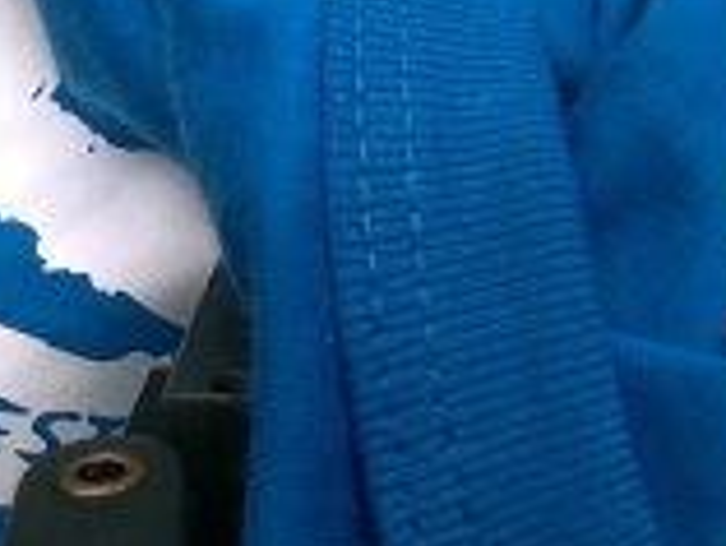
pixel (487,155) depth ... 3 in
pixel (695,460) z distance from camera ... 3 in
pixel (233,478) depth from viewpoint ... 3 in
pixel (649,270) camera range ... 3 in
